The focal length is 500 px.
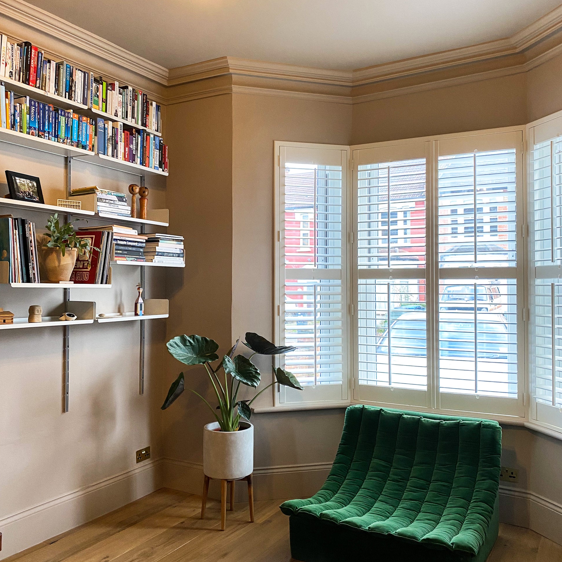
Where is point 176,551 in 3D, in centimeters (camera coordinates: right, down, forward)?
(-55, 141, 262)

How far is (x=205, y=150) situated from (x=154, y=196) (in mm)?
476

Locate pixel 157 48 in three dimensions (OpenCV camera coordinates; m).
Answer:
(-0.77, -1.44, 3.10)

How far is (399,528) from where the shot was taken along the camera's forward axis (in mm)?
2356

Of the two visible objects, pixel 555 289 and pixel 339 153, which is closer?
pixel 555 289

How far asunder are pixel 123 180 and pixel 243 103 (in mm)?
940

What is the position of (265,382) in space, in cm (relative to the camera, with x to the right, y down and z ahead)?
(-10, 67, 330)

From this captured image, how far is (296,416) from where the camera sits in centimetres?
335

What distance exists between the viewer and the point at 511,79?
3.07 meters

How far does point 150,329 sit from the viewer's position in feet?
11.4

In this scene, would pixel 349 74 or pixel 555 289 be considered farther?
pixel 349 74

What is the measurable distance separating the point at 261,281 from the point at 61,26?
186 cm

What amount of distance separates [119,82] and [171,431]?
2.36 m

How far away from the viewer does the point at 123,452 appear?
3.25 metres

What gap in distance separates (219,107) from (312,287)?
1355 mm

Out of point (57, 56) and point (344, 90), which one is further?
point (344, 90)

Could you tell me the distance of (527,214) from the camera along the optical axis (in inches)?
117

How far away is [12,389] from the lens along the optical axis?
2603 millimetres

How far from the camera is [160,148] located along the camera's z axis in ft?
10.9

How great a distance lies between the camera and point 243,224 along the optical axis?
3.31 m

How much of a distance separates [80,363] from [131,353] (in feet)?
1.31
